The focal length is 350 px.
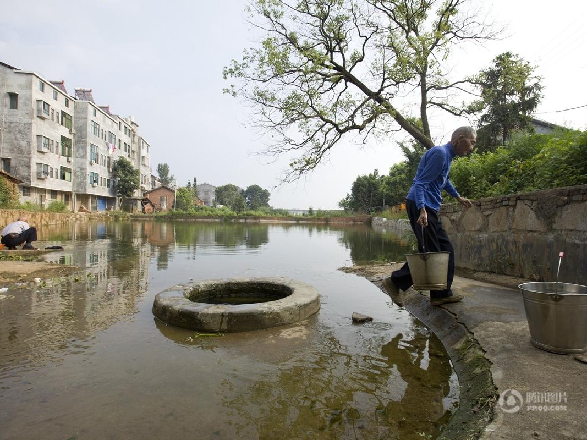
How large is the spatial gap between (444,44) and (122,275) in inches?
480

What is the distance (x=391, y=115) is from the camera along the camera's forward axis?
38.3 ft

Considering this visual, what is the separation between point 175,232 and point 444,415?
20104 mm

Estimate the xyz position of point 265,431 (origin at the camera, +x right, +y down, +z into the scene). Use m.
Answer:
(-0.15, 1.19, 1.97)

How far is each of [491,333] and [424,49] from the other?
11.1 m

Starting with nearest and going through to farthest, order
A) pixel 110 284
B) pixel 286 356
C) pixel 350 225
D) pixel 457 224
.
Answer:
1. pixel 286 356
2. pixel 110 284
3. pixel 457 224
4. pixel 350 225

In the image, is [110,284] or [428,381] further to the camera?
[110,284]

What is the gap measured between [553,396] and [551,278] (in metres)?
3.44

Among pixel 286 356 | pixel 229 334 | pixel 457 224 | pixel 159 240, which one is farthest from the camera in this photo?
pixel 159 240

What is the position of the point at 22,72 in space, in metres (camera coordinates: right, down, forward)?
(-21.02, -11.45, 27.91)

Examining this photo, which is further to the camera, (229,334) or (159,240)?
(159,240)

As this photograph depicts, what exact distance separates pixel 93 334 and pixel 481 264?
6083 millimetres

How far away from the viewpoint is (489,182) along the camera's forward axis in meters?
7.25

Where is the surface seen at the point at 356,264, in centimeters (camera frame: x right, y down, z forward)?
(167, 117, 914)

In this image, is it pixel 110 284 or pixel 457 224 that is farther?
pixel 457 224

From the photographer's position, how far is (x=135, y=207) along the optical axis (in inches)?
1919

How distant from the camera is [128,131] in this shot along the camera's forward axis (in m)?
49.0

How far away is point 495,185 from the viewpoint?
665 cm

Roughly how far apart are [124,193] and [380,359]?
4645 centimetres

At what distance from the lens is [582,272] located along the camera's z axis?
3.96m

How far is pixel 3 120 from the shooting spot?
28.1 metres

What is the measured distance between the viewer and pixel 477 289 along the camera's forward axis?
450cm

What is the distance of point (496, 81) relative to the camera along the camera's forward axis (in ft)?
45.2
